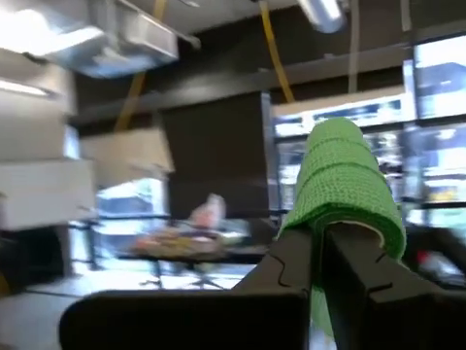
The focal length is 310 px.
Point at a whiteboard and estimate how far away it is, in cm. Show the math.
Pixel: (46, 189)
Edge pixels: (37, 161), (40, 225)
Apparent size = √((40 - 37)² + (225 - 161)²) = 64 px
Actual size ≈ 79.7 cm
Distance = focal length · actual size / apparent size = 310 · 79.7 / 64 = 386.0 cm
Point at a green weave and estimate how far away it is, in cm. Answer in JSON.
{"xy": [343, 193], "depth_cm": 9.8}
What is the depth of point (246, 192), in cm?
381.3
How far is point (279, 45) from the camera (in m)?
3.672
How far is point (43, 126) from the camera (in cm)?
421.5
